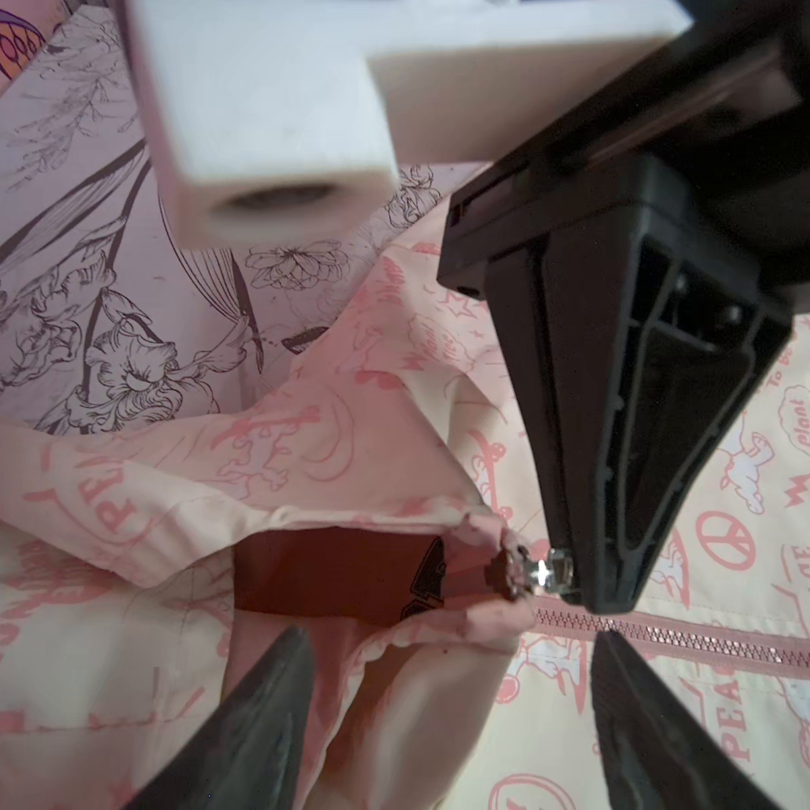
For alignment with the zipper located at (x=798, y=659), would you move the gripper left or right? right
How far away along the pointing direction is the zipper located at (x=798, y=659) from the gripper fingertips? around 7.3 cm
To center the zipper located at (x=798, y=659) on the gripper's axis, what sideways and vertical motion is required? 15.8 cm right, then 10.8 cm down
